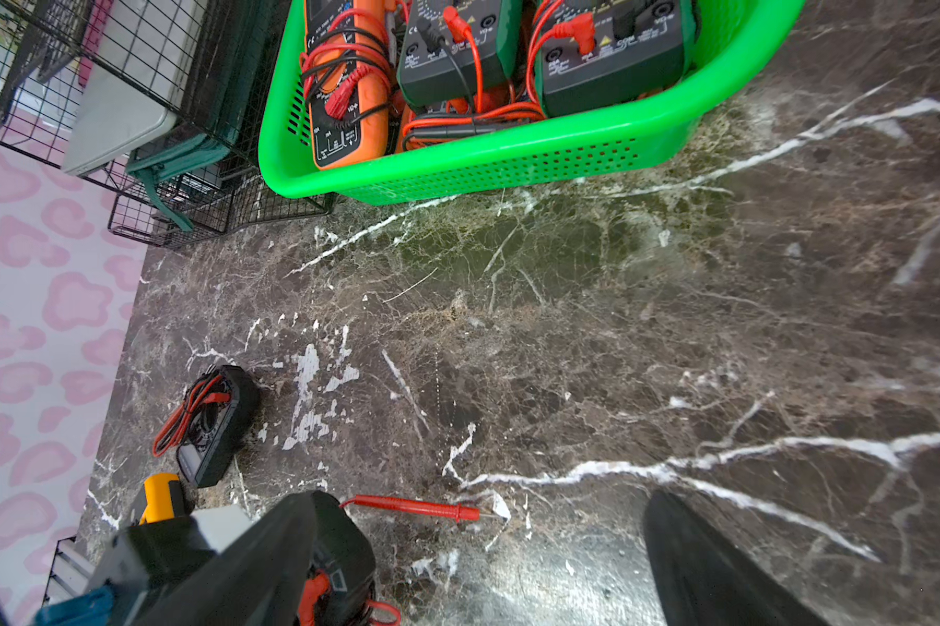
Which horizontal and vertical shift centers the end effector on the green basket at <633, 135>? right: 7.2 cm, then up: 8.4 cm
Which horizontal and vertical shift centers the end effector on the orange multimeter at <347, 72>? left: 10.5 cm, then up: 12.3 cm
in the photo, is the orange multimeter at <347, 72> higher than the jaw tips yes
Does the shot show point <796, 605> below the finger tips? yes
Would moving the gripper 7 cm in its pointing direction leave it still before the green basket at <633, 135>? yes
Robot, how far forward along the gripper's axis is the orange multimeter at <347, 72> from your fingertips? roughly 26.4 cm
